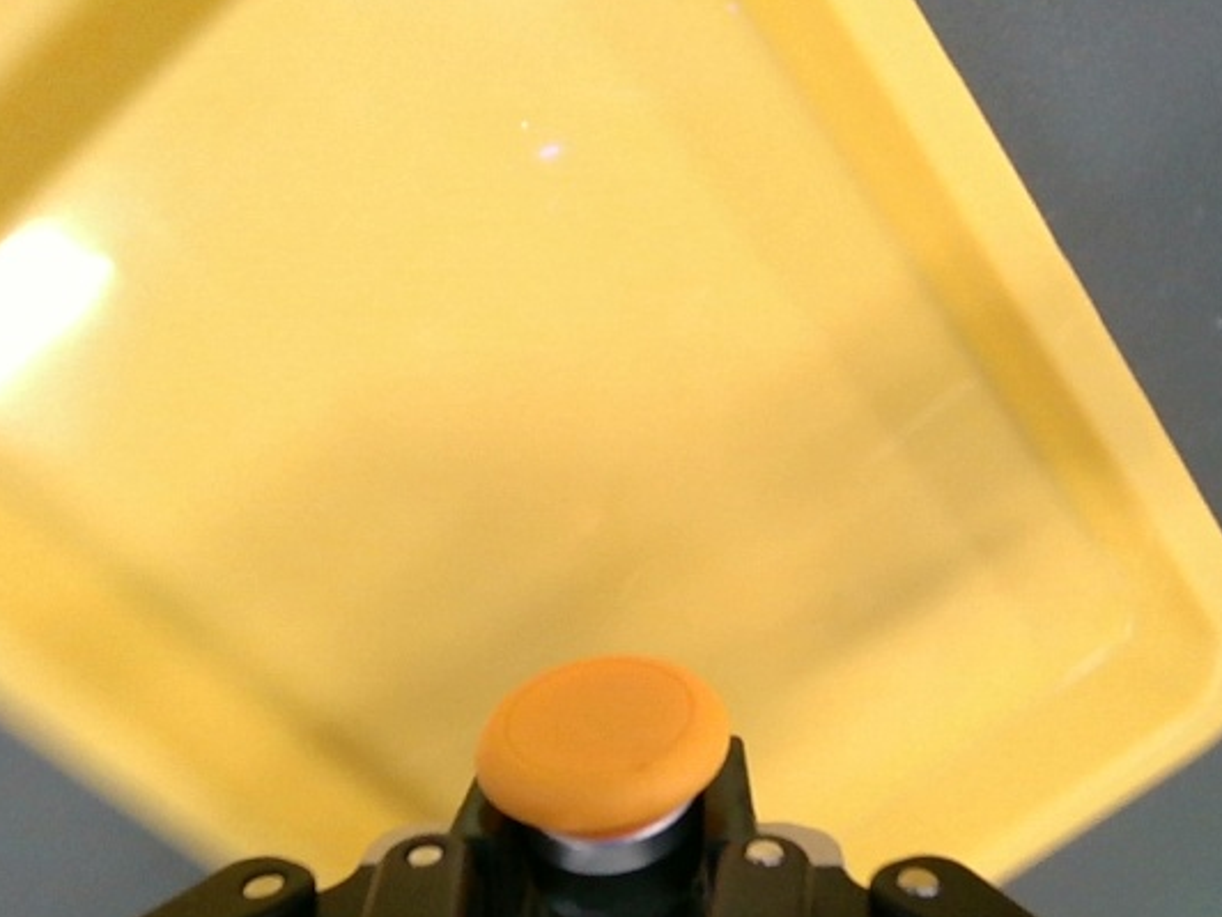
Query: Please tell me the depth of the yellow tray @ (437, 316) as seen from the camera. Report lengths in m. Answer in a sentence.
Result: The yellow tray @ (437, 316) lies at roughly 0.22 m from the camera.
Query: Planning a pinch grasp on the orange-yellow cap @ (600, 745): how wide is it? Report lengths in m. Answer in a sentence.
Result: Side to side, the width of the orange-yellow cap @ (600, 745) is about 0.04 m.
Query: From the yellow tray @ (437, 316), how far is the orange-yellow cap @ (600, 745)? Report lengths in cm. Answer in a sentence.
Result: Going straight from the yellow tray @ (437, 316) to the orange-yellow cap @ (600, 745) covers 13 cm.
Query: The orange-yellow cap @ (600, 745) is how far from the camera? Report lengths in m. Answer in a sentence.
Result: The range from the camera to the orange-yellow cap @ (600, 745) is 0.13 m.
